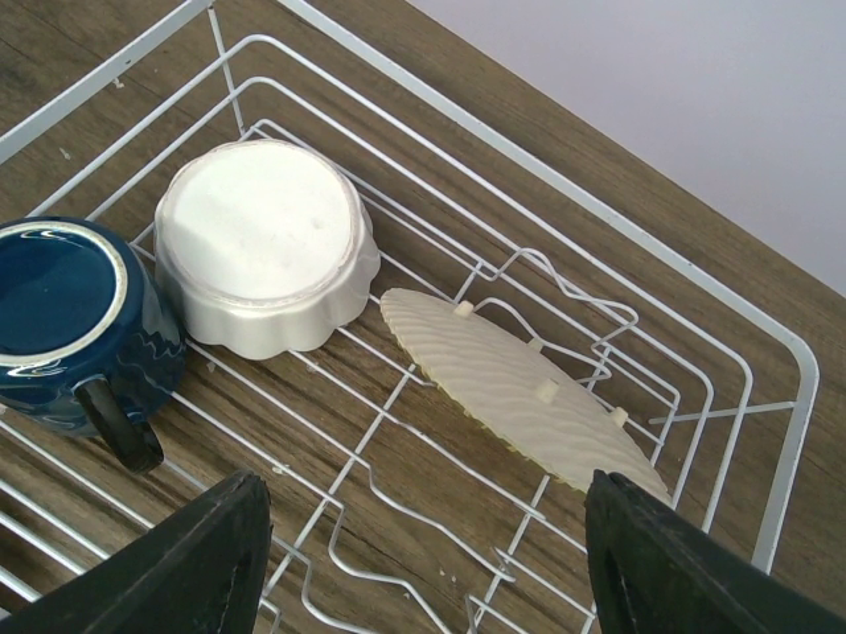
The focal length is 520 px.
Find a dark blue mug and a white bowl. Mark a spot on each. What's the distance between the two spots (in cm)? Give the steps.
Dark blue mug: at (93, 337), depth: about 21.4 cm
White bowl: at (269, 254), depth: about 29.1 cm
Offset across the image: about 6.8 cm
Depth offset = 29.1 - 21.4 = 7.7 cm
Total distance = sqrt(offset across the image^2 + depth offset^2) = sqrt(6.8^2 + 7.7^2) = 10.3 cm
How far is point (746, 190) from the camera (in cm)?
44.4
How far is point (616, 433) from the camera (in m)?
0.247
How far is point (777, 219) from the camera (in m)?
0.450
